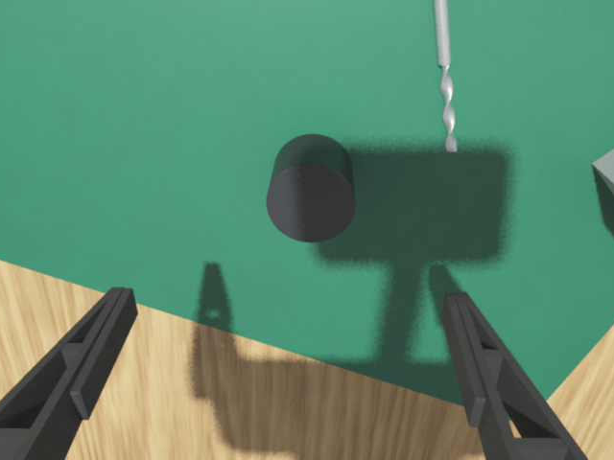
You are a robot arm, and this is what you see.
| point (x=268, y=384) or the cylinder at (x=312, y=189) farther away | Point (x=268, y=384) |
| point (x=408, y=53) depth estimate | 173 mm |
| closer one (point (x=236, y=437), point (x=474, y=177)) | Point (x=474, y=177) |
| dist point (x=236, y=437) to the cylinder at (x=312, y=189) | 158 mm |
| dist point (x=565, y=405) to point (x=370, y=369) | 96 mm |
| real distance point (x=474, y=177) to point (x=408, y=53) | 52 mm |
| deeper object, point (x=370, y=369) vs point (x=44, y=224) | Point (x=370, y=369) |
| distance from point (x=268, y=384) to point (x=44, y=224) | 118 mm |
